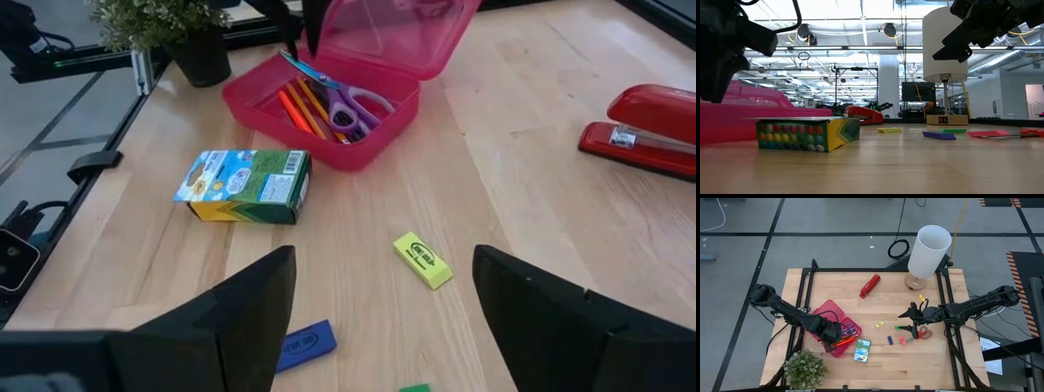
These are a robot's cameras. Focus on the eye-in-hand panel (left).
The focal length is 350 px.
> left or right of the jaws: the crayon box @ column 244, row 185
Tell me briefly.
Should be left.
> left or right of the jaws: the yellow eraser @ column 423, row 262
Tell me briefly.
Should be right.
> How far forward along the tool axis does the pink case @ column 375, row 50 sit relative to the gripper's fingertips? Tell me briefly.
That'd be 38.7 centimetres.
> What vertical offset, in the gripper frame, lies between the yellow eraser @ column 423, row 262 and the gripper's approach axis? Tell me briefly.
8.6 centimetres down in the tool frame.
